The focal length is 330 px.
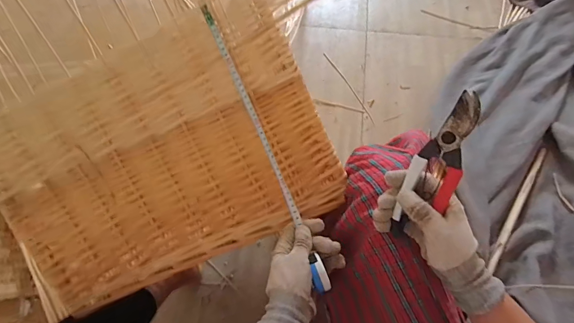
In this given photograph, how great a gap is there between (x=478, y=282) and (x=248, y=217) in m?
0.33

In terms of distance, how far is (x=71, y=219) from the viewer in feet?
1.71

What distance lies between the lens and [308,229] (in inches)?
19.67

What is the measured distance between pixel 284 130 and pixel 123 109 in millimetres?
254

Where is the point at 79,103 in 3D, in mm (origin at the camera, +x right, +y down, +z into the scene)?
(-322, -89, 489)

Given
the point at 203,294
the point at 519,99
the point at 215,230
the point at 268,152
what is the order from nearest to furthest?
the point at 268,152 → the point at 215,230 → the point at 203,294 → the point at 519,99

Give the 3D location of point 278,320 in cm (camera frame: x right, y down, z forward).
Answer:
(-1.2, 19.5, 41.2)

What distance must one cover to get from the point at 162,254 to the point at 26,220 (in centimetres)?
22.7

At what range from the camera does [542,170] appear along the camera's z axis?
967 millimetres

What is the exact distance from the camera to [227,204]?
0.55 metres

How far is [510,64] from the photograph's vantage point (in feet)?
3.55

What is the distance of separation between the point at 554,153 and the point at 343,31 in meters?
0.77

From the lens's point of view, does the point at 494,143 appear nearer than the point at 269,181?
No

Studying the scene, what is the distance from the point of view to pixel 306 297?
0.43 meters

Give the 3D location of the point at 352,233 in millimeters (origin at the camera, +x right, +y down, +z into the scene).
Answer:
(96, 107, 507)

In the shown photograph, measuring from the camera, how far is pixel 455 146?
1.302 ft

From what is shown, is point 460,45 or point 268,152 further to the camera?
point 460,45

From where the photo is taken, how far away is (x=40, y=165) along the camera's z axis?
493 millimetres

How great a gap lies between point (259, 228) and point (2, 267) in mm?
821

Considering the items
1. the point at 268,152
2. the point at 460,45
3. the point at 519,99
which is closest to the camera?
the point at 268,152

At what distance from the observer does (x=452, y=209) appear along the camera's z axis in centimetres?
40.7

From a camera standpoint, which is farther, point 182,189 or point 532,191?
point 532,191

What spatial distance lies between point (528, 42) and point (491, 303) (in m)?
1.08
